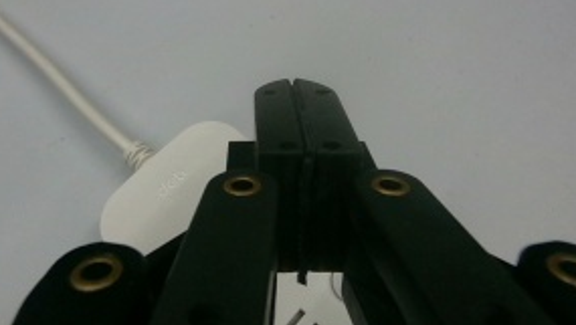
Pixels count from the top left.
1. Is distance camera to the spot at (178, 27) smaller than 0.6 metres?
Yes
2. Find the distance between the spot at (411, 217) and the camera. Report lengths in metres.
Maybe 0.072 metres.
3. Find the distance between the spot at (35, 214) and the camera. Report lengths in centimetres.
Estimated at 19.6 centimetres.
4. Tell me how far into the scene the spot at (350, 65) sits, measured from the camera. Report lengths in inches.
It's roughly 9.2 inches from the lens.
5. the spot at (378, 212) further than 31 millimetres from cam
Yes
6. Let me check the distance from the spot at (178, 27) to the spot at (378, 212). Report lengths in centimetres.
approx 20.8 centimetres
